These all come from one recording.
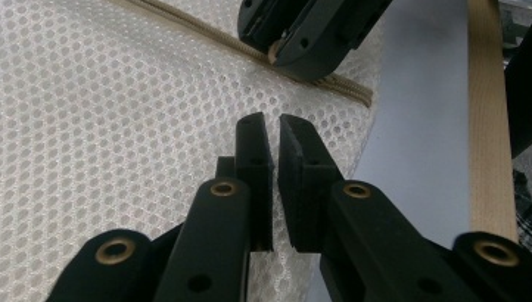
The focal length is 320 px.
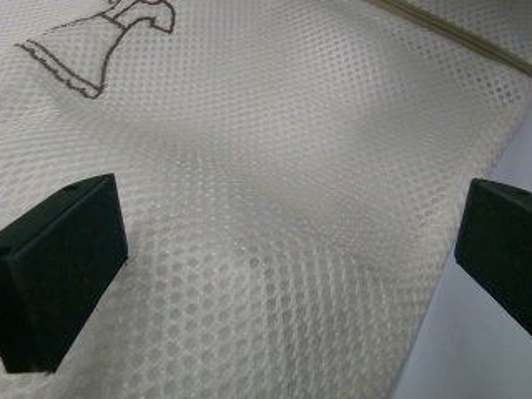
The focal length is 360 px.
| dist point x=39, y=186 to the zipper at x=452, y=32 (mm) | 205 |
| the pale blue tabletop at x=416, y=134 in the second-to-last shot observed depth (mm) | 130 |
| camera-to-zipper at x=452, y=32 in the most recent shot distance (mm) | 188 |
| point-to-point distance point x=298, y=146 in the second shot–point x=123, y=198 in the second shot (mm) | 78 |
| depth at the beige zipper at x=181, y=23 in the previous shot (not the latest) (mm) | 127 |
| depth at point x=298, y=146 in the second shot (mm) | 160 |
